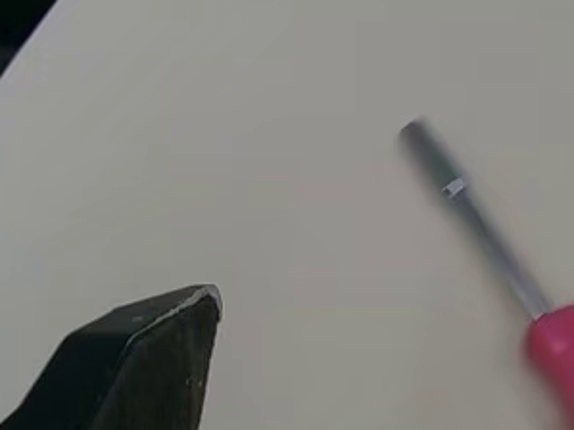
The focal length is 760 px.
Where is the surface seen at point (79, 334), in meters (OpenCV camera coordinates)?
(-0.020, 0.012, 0.078)

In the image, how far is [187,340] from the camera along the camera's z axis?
0.089 meters

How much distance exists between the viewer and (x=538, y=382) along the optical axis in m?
0.182

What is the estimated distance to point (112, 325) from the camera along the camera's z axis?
0.080m

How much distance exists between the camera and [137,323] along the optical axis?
80mm

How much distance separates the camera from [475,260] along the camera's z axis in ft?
0.695

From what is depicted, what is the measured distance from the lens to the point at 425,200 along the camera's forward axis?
231mm

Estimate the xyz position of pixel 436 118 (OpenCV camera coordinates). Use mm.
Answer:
(52, -34, 260)

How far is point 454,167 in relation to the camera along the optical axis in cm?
23.7

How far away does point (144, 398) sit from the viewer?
0.077 meters

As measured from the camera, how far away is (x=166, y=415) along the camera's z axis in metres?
0.082

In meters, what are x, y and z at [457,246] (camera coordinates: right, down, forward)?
(0.050, 0.009, 0.216)
